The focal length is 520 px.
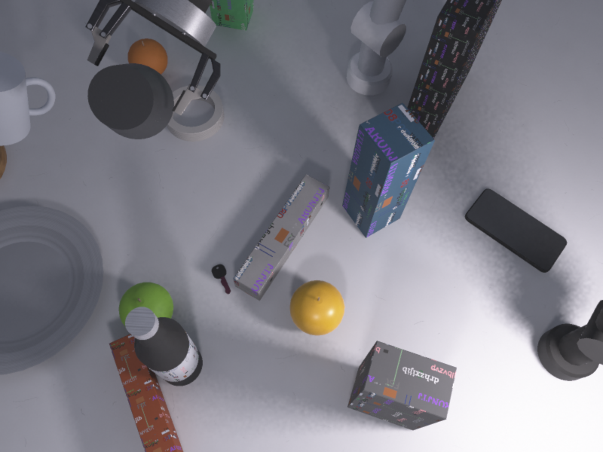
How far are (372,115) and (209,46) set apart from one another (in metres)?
0.339

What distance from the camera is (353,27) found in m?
0.855

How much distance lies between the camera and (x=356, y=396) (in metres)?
0.624

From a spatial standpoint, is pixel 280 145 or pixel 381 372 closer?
pixel 381 372

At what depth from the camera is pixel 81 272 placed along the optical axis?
0.781 meters

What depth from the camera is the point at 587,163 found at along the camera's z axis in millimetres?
901

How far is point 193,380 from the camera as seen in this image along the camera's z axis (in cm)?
72.7

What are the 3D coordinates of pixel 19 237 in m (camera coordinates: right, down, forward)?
(-0.434, 0.018, 0.807)

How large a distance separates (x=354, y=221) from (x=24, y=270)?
0.509 m

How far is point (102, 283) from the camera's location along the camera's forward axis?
0.767 metres

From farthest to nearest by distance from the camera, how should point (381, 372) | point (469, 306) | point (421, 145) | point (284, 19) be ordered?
point (284, 19), point (469, 306), point (421, 145), point (381, 372)

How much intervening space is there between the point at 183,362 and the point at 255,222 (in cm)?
27.4

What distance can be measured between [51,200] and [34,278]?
5.25 inches

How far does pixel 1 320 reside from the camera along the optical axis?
75.4 cm

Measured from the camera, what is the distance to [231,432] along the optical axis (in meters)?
0.702

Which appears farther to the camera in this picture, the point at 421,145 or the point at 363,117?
the point at 363,117

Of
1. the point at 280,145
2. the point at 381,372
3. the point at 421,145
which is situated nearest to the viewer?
the point at 381,372

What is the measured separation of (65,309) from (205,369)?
8.81 inches

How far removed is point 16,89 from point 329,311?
1.638 feet

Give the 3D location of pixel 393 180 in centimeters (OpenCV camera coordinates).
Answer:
(11.9, -5.9, 68.1)

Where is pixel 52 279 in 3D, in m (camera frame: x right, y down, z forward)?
(-0.372, 0.080, 0.782)

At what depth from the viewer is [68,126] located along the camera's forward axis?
904 mm
